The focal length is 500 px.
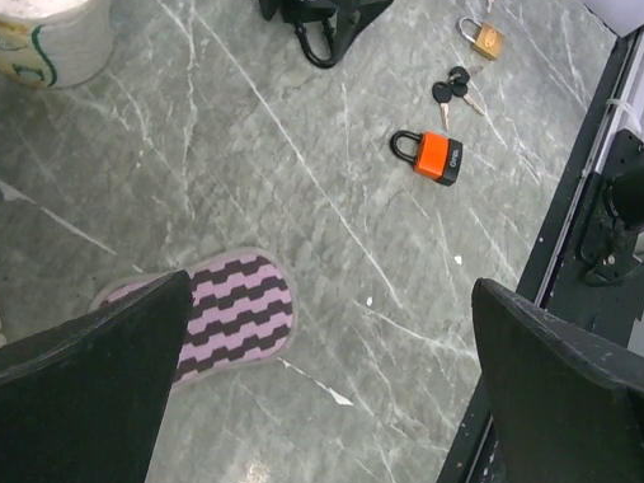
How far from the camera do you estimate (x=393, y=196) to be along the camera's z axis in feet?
1.57

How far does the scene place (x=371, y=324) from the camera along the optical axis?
0.45 metres

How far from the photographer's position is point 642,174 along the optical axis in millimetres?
521

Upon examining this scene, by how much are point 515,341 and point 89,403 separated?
8.7 centimetres

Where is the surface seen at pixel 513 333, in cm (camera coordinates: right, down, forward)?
(4.2, 2.0, 10.8)

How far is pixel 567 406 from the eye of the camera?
81 mm

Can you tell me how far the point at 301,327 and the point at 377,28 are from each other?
1.048 feet

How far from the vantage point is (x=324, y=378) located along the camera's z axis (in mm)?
422

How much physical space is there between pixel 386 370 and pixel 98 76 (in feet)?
1.14

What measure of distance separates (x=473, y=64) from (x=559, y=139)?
137 mm

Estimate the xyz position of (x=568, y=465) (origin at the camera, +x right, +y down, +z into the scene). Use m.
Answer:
(0.041, 0.037, 0.081)

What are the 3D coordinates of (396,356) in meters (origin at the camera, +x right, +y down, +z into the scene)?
(0.068, 0.103, 0.446)

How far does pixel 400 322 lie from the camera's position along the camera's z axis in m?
0.46

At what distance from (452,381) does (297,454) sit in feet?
0.52

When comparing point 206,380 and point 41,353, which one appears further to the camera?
point 206,380

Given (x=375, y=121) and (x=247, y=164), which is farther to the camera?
(x=375, y=121)

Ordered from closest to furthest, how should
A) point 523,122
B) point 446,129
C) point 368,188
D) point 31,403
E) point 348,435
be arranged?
point 31,403 < point 348,435 < point 368,188 < point 446,129 < point 523,122

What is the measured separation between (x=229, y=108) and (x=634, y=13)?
60.0cm

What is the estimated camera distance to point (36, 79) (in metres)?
0.38

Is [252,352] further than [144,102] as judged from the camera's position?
No

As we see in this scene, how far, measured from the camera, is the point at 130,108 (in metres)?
0.42

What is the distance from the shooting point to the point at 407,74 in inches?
20.28

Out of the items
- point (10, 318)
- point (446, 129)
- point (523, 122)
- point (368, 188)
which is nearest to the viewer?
point (10, 318)
